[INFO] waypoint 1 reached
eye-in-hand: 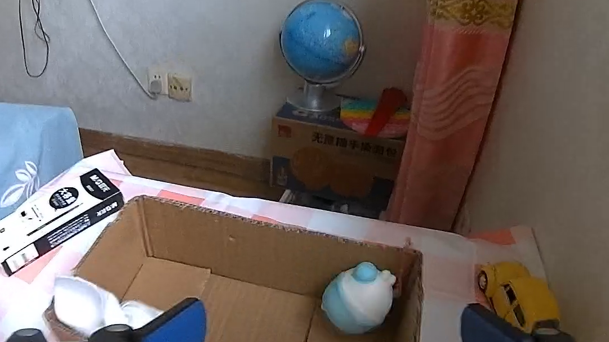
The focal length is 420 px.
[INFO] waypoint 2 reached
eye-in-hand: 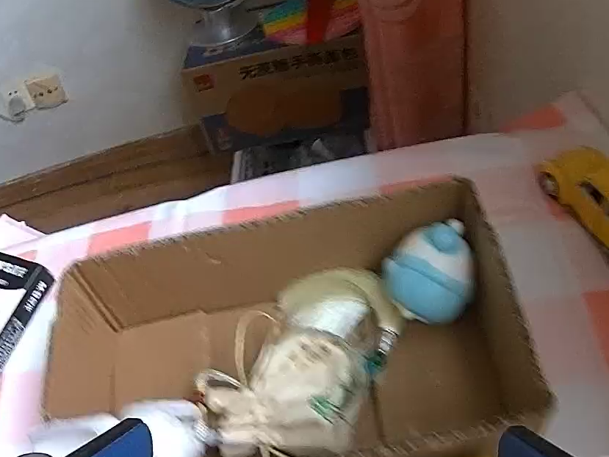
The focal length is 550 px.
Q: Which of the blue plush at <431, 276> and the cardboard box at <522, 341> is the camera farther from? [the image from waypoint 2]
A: blue plush
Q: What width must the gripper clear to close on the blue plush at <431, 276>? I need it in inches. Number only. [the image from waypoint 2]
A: 2
